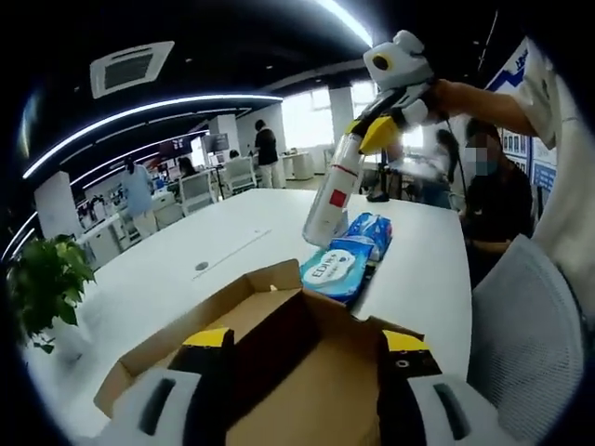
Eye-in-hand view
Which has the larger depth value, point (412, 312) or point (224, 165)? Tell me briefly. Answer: Point (224, 165).
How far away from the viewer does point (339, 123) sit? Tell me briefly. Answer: Around 395 cm.
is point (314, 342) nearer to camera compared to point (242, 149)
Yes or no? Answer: Yes.
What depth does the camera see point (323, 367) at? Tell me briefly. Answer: Roughly 22 cm.
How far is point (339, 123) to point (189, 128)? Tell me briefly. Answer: The distance is about 474 cm.
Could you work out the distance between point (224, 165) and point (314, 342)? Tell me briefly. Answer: That's roughly 358 cm.
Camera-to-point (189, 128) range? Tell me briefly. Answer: Point (189, 128) sits about 473 cm away.
